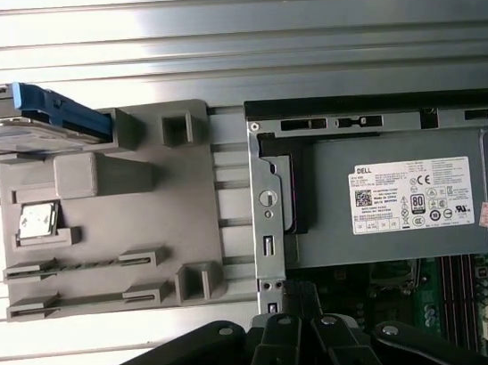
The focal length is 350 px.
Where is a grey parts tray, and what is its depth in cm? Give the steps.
Pixel: (161, 162)
Endpoints: (3, 221), (216, 200)
Span in the image = √((216 - 3)² + (221 - 200)²) = 214 px
Actual span ≈ 21.8 cm
Distance from the camera = focal length × actual span / span in the image = 350 × 21.8 / 214 = 35.7 cm
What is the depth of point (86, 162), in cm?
22.5
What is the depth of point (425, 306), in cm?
35.7
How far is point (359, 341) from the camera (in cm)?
10.1
